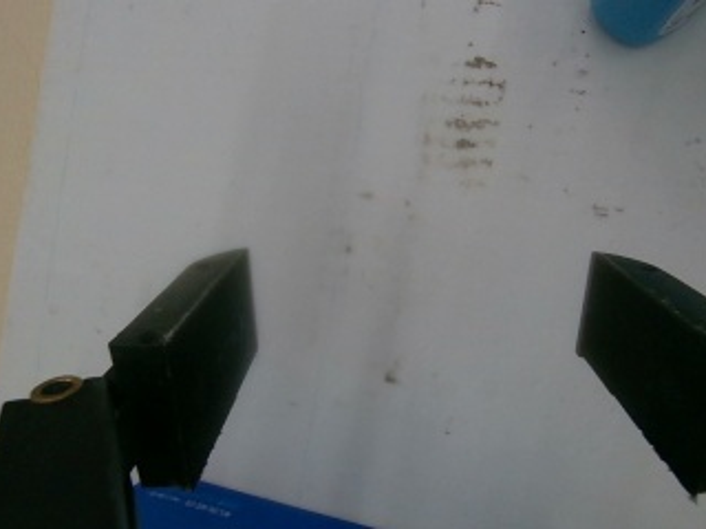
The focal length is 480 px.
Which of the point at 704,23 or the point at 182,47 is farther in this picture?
the point at 182,47

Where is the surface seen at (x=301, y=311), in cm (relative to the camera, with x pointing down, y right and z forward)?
(2.7, -2.9, 27.5)

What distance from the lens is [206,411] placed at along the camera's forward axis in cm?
8.2

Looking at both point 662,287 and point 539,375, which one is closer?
point 662,287

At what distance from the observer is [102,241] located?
29.7 centimetres

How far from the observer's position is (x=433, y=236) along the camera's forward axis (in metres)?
0.26

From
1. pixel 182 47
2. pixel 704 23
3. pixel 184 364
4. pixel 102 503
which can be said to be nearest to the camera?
pixel 102 503

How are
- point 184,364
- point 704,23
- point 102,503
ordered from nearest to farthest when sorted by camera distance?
point 102,503, point 184,364, point 704,23

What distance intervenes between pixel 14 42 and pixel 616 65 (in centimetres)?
37.9

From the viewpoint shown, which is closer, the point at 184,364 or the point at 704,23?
the point at 184,364

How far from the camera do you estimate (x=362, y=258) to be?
269mm

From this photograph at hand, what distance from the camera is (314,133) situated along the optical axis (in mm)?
275

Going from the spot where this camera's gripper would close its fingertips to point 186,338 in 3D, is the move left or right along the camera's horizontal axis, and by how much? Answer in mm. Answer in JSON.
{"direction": "left", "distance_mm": 40}

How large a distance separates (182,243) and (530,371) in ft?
0.69

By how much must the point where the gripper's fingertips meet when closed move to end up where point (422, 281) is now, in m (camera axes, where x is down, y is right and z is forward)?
(0.002, 0.025, 0.150)

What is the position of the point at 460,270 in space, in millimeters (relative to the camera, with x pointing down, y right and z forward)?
(3, 59, 260)

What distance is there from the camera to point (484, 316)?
257mm

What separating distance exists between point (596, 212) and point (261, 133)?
19.1cm

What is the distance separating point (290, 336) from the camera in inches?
10.86

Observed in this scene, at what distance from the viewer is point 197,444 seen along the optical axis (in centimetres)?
8.0

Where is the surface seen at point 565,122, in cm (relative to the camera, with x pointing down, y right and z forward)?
(-7.6, 11.4, 25.1)

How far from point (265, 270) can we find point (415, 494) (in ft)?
0.50

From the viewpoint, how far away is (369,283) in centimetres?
26.8

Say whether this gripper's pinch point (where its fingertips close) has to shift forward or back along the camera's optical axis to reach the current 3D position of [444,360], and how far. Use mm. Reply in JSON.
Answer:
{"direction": "forward", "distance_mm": 148}

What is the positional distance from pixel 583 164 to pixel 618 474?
0.17 metres

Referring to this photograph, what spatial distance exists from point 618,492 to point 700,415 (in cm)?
22.1

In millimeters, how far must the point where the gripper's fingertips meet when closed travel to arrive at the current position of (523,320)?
163
